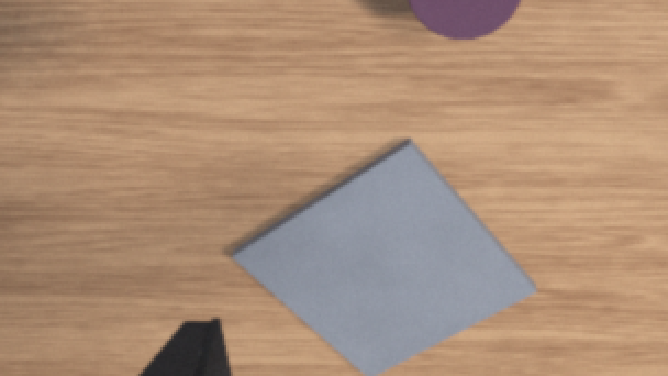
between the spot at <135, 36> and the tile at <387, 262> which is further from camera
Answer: The tile at <387, 262> is the farther one.
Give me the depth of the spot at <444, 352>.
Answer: Maybe 32.5 cm.
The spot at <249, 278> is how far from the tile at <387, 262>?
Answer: 5.9 cm or so.
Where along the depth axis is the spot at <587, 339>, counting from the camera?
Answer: It's 31.4 cm away.
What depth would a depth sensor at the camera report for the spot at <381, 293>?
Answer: Approximately 30.1 cm.
